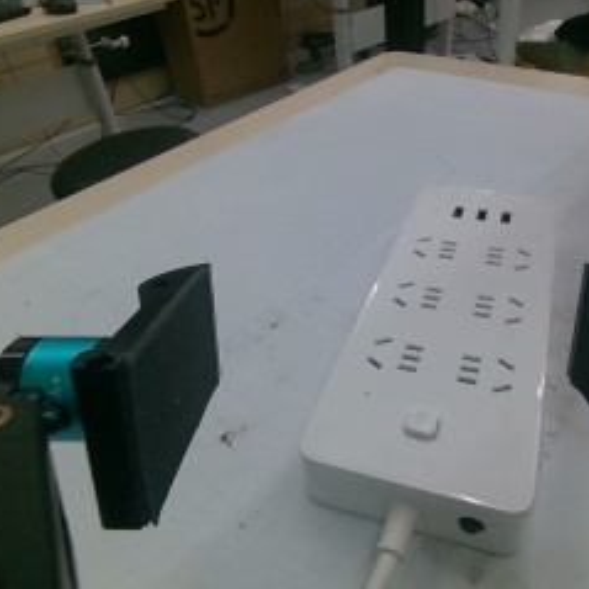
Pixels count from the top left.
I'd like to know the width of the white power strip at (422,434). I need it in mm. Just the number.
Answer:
85
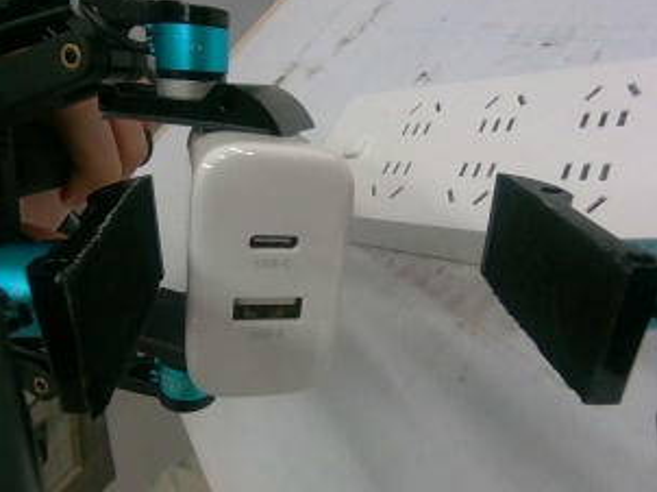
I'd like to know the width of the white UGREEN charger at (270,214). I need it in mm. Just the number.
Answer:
23
